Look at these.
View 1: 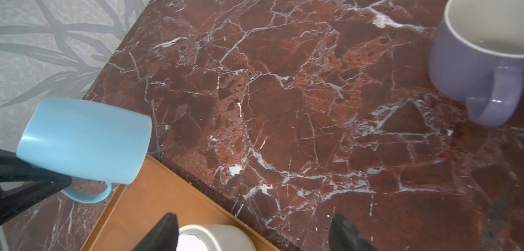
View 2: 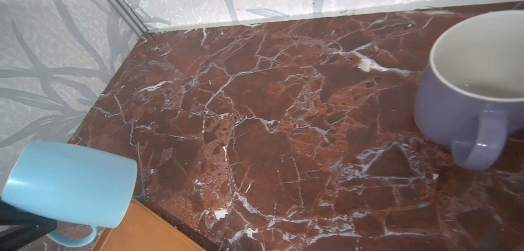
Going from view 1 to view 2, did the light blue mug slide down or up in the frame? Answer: Down.
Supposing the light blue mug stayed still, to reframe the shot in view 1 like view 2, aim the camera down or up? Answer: Up.
